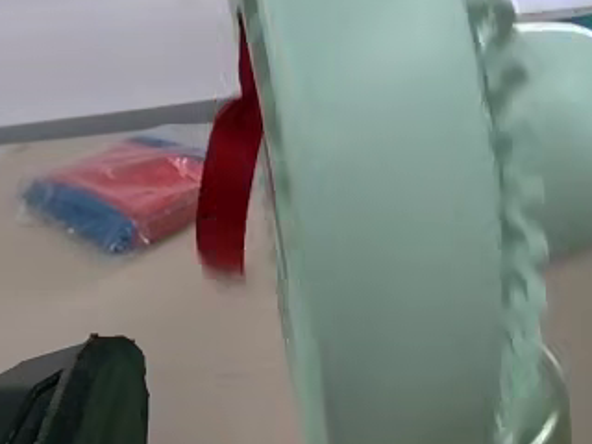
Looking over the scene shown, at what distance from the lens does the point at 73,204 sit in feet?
1.789

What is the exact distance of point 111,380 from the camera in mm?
83

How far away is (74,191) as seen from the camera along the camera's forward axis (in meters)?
0.547

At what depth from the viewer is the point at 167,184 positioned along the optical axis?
1.745ft

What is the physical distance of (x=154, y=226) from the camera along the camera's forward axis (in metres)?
0.500

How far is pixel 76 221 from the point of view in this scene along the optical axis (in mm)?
539

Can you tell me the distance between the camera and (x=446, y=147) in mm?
82

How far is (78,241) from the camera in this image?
0.529 meters

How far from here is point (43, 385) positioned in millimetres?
75
